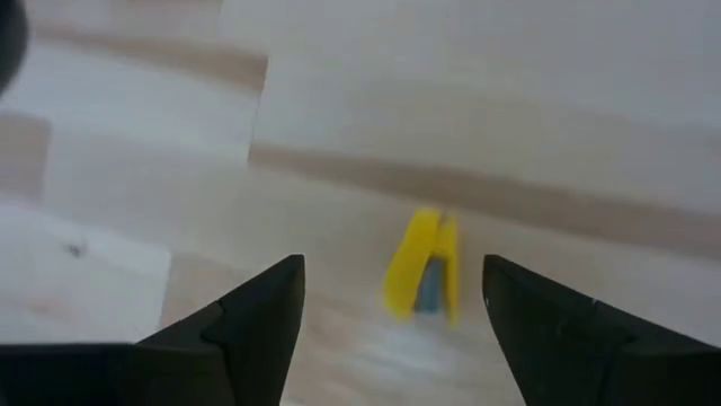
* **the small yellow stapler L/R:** Right.
